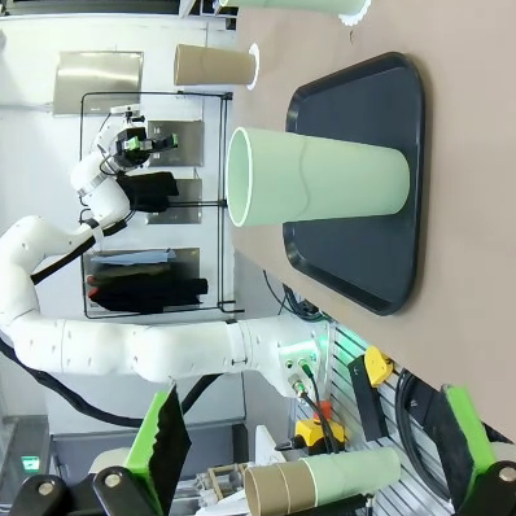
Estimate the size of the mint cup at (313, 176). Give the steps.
Actual size ≈ 17.1 cm
Endpoints: (227, 176), (409, 176)
Size in the image = 409 - 227 = 182 px
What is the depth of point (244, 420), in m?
4.93
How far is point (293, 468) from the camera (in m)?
0.67
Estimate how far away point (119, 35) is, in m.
3.69
